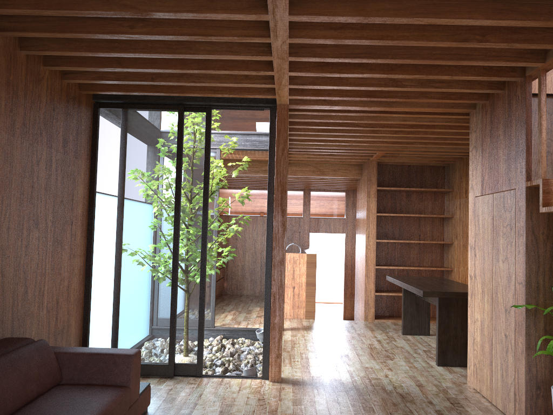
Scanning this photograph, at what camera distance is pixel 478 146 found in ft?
12.9

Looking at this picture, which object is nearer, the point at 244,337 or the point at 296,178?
the point at 244,337

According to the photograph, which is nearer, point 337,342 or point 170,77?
point 170,77

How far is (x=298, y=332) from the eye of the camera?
594cm

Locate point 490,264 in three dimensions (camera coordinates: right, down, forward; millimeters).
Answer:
(1561, 410, 3624)

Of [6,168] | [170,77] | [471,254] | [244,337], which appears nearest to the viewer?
[6,168]

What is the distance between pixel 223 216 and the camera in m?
9.42

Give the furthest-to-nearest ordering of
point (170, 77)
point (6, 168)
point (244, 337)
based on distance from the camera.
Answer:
point (244, 337), point (170, 77), point (6, 168)

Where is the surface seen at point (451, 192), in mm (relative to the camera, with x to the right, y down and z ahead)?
(2446, -265, 6998)

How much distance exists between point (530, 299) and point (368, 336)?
2931 mm

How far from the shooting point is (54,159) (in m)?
3.42

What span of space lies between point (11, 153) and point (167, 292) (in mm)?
1648

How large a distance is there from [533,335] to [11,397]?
9.88 feet

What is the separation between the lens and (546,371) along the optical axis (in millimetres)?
3061

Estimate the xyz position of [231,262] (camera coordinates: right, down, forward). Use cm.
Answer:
(-104, 102, 938)

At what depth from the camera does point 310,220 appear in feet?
30.9

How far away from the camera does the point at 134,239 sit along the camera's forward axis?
402cm

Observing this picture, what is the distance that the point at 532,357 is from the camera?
277 centimetres

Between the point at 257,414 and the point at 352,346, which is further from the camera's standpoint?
the point at 352,346

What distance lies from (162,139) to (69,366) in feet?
6.46

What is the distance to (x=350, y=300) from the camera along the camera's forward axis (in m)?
9.32

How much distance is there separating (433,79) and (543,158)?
3.13 ft

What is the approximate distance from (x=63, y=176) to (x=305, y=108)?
2010mm
